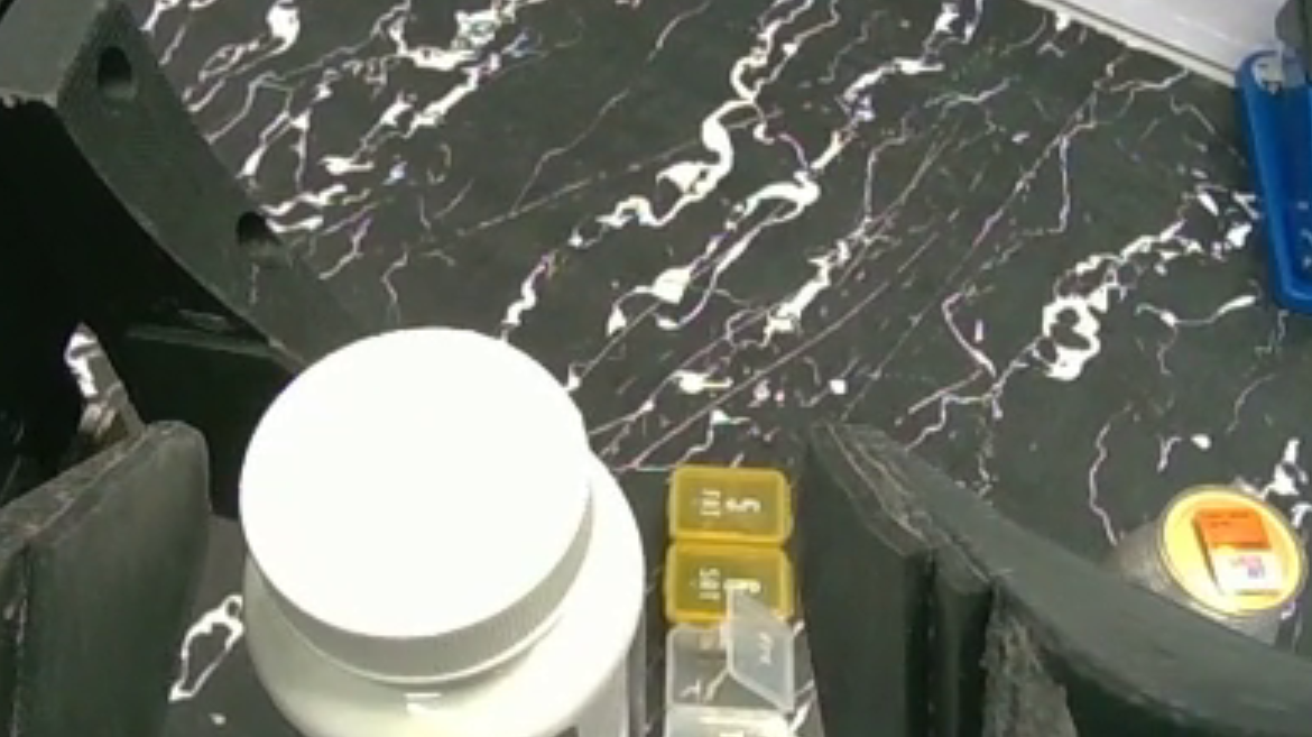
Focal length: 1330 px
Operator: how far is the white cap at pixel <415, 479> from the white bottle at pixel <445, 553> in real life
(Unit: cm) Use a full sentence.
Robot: In the real scene, the white bottle at pixel <445, 553> and the white cap at pixel <415, 479> are separated by 1.0cm, point to point.
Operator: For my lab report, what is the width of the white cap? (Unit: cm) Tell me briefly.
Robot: In reality, the white cap is 3.8cm wide.
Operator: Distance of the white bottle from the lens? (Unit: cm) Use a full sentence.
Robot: The camera sees the white bottle at a depth of 13.9cm.
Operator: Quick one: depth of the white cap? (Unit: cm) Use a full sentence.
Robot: In this image, the depth of the white cap is roughly 14.5cm.
